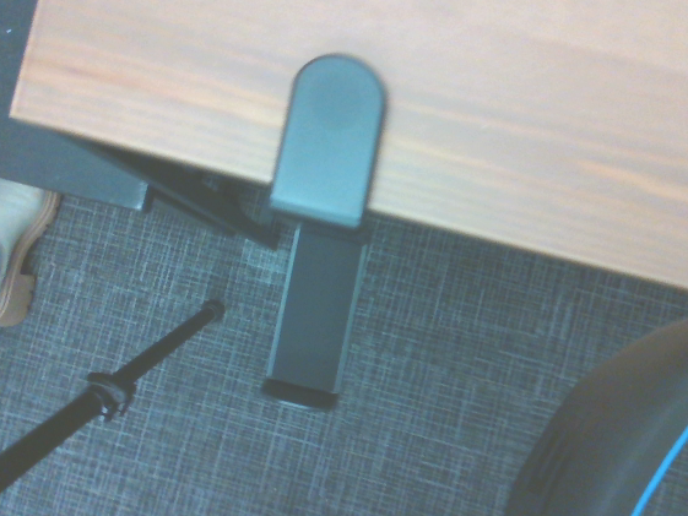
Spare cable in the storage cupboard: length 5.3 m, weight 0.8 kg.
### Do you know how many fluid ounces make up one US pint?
One US pint is 16 US fluid ounces.

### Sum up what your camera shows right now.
A dark bracket-like piece sits over the edge of a wooden surface, above a textured floor.

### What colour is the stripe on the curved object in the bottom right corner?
The stripe is bright blue.

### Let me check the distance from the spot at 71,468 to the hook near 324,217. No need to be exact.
Looks like 36 inches.

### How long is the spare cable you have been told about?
5.3 m

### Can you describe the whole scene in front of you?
I'm looking down at the edge of a wooden tabletop with a dark, round-ended hanger or bracket resting over it and hanging down past the edge. Below is a grey woven-patterned floor, with a thin black pole at the lower left and part of a shoe at the left edge. A dark curved object with a blue stripe is partly visible at the lower right.

